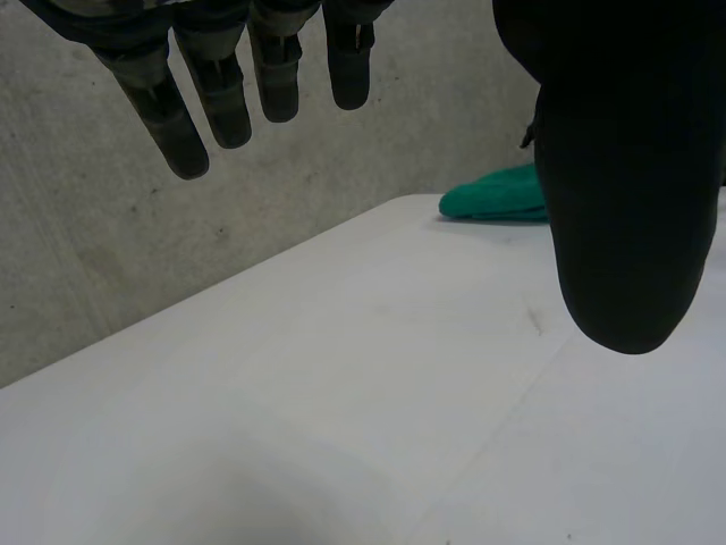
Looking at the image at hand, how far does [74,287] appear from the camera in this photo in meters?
0.585

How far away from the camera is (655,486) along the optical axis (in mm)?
227

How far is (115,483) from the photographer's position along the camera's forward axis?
325mm

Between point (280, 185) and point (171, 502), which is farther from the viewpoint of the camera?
point (280, 185)

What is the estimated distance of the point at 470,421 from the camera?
0.986 feet

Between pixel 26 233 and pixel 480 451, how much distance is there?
0.578 meters

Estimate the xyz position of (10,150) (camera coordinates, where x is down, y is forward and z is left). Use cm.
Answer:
(-14.9, 52.2, 41.8)

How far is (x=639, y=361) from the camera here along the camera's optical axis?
12.53 inches

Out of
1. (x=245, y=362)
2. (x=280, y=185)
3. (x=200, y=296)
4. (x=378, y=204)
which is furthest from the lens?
(x=378, y=204)

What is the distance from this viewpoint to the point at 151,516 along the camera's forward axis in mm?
287

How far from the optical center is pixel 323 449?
30.7cm

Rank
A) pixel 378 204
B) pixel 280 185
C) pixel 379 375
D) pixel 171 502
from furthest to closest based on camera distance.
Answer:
pixel 378 204 → pixel 280 185 → pixel 379 375 → pixel 171 502

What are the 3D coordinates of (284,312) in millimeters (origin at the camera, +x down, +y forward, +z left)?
(45, 544, 98)

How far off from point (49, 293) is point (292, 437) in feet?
1.431

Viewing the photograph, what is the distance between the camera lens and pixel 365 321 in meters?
0.470

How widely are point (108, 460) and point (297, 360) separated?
173mm

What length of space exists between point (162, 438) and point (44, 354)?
1.065 ft

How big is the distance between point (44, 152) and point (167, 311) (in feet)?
0.835

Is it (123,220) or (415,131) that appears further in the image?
(415,131)

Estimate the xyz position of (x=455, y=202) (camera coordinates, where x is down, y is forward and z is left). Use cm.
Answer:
(-11.5, 69.5, -14.2)

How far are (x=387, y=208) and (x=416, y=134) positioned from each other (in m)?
0.231

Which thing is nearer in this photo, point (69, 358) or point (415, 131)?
point (69, 358)

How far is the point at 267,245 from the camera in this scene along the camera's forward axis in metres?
0.786
